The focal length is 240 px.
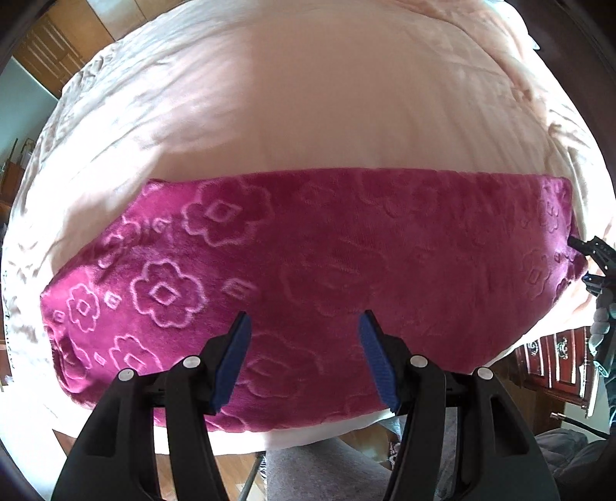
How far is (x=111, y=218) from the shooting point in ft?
0.570

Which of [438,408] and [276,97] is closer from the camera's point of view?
[438,408]

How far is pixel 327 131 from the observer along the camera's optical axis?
0.186 m

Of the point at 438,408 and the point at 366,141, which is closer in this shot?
the point at 438,408

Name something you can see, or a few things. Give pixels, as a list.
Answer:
- pale pink blanket (308,96)

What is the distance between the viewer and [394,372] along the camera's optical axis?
76mm

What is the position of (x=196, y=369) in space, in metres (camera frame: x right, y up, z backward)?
(-0.038, -0.040, -0.070)

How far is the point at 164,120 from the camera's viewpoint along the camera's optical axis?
0.193m

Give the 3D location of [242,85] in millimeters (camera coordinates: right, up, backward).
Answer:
(-66, 179, -198)

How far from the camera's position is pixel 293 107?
0.625ft

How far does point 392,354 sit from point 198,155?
20.5 centimetres

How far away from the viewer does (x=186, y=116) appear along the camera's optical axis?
0.626ft

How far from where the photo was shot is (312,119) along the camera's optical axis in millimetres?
188

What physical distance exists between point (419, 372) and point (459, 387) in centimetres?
1.9

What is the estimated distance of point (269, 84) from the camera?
0.648ft

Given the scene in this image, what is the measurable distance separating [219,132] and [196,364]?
19.1 centimetres

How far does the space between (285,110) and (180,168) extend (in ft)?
0.355
